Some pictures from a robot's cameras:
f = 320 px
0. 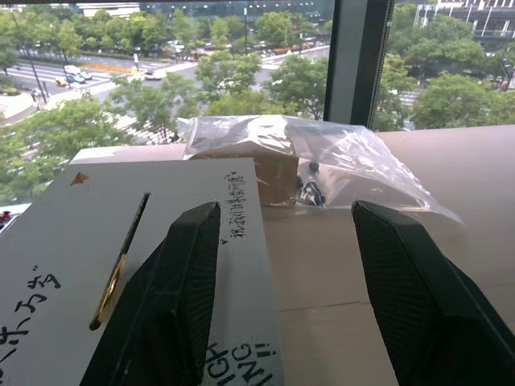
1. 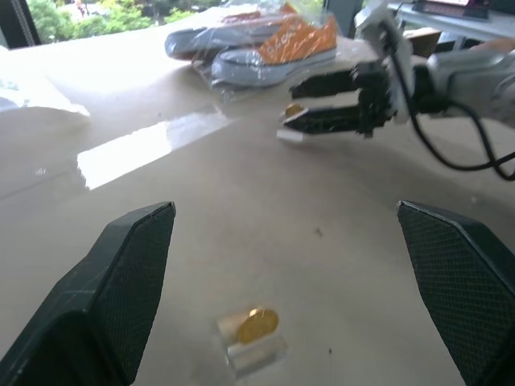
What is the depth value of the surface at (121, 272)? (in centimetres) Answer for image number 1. about 6.4 centimetres
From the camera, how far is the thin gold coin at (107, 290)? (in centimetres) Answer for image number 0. about 10.8 centimetres
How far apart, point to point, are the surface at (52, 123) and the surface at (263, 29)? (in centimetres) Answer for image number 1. about 32.6 centimetres
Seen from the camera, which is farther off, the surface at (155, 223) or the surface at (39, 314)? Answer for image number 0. the surface at (155, 223)
